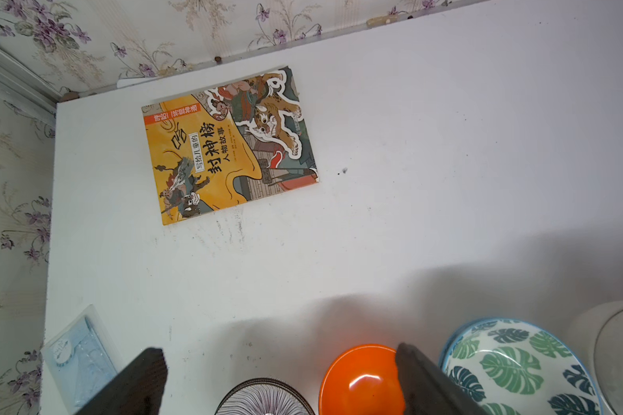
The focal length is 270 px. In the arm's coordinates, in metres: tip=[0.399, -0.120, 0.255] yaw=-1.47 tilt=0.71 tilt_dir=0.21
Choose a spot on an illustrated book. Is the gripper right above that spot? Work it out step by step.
Illustrated book: at (230, 147)
Spot straight below the gripper: (299, 300)
Offset right in the picture: about -0.096 m
Offset up in the picture: about 0.198 m
Picture right, in the arm's axes = (cos(yaw), sin(yaw)) = (cos(-1.47), sin(-1.47)) = (0.101, -0.995)
Picture up, in the arm's axes = (-sin(yaw), cos(yaw)) = (0.995, 0.101)
Move = offset right * picture right + offset up * picture up = -0.096 * (0.101, -0.995) + 0.198 * (0.995, 0.101) = (0.187, 0.116) m
Target = tip + move = (0.399, -0.120) + (0.187, 0.116) = (0.586, -0.004) m
Distance to move = sqrt(0.187^2 + 0.116^2) = 0.220 m
Lined up (within 0.02 m)? 0.220 >= 0.02, so no
